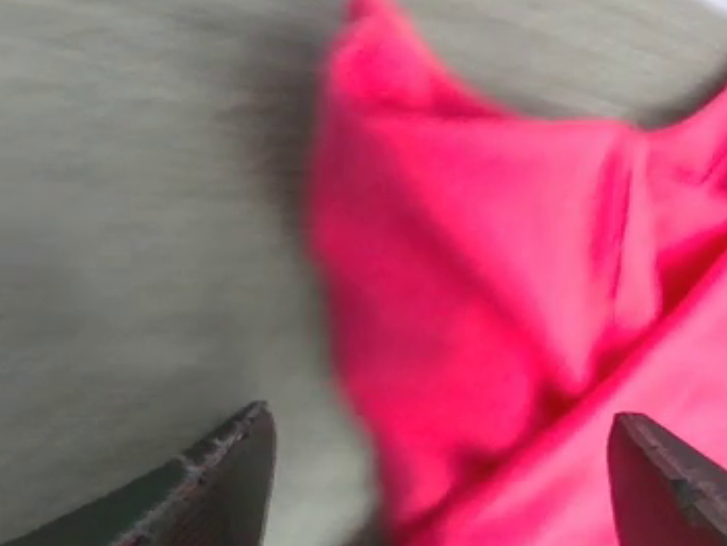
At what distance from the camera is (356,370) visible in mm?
166

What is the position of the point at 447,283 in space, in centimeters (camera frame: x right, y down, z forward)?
(1.7, 0.2, 16.1)

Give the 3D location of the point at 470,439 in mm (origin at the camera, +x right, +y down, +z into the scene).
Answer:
(23, 35, 169)

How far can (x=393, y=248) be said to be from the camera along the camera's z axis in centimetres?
15.9

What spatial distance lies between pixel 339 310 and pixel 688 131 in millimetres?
122

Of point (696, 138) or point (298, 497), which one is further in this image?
point (696, 138)

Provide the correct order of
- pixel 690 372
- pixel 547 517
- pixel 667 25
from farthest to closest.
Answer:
pixel 667 25
pixel 690 372
pixel 547 517

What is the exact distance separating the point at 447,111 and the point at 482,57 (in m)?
0.025

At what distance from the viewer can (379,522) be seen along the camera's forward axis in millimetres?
172

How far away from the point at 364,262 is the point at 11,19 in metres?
0.071

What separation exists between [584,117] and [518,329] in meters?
0.070

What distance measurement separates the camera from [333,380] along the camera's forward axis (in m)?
0.166

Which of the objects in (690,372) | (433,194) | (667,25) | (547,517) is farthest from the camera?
(667,25)

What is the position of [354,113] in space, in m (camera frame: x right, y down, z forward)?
(-0.001, -0.029, 0.151)

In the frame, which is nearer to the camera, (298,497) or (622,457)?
(622,457)

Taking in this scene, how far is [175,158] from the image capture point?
0.487 ft

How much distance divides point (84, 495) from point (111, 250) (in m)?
0.041

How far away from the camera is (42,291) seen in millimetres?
137

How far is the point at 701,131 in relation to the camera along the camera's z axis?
0.746ft

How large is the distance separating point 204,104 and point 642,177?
9.7cm

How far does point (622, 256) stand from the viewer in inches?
7.03

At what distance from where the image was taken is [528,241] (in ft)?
0.526
